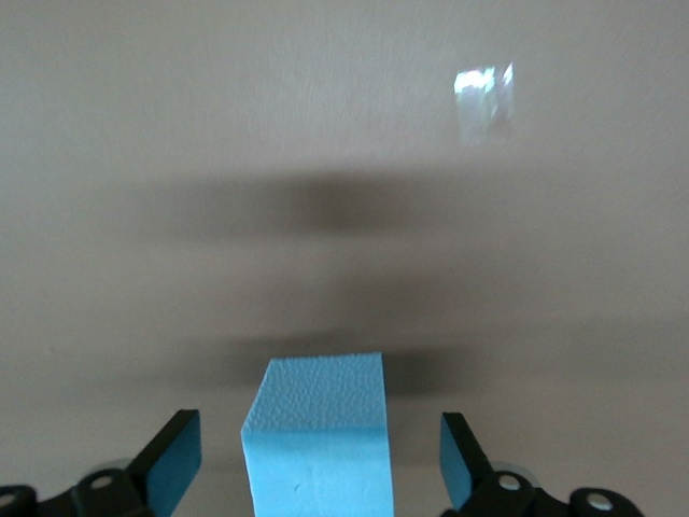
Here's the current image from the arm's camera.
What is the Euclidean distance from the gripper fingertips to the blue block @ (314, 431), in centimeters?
1.5 cm.
